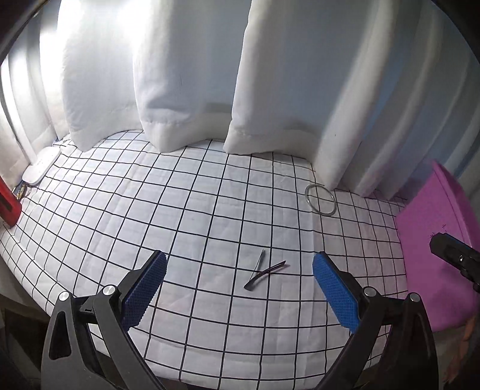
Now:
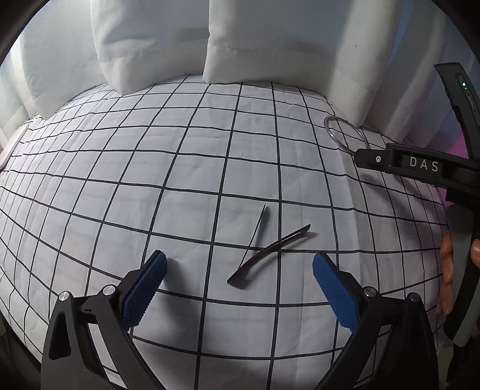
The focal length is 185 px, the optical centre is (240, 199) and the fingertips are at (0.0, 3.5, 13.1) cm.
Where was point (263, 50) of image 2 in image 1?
[269, 133]
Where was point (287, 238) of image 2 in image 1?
[274, 266]
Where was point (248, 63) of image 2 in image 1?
[257, 143]
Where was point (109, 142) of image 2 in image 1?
[162, 197]
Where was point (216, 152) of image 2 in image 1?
[236, 216]
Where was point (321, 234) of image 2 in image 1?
[292, 265]
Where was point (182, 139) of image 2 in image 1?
[215, 204]
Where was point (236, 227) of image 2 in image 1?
[247, 261]
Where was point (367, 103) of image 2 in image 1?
[339, 174]
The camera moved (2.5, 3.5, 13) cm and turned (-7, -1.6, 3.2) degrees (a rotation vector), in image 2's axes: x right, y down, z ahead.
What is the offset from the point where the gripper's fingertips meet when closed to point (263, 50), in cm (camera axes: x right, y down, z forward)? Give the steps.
In image 1: (269, 133)
Lens distortion: too large to triangulate
Estimated depth ≈ 19.4 cm
Right of the camera ≈ 3.2 cm
Down from the camera ≈ -20.9 cm
From the fingertips = (right, down, depth) - fingertips = (3.2, -20.9, 19.4) - (0.0, 3.5, 13.1) = (3.2, -24.4, 6.3) cm
Between the fingers? no
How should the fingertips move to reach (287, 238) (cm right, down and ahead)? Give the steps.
In image 1: (274, 266)
Lens distortion: small
With the camera's turn undone = (274, 266) rotated by (7, 1.6, -3.2) degrees = (281, 240)
Parallax in x = 281 - 287 = -6 px, too small to triangulate
Estimated depth ≈ 12.4 cm
Right of the camera ≈ 3.3 cm
Down from the camera ≈ 2.7 cm
From the fingertips = (right, down, depth) - fingertips = (3.3, 2.7, 12.4) - (0.0, 3.5, 13.1) = (3.3, -0.8, -0.7) cm
Between the fingers? maybe
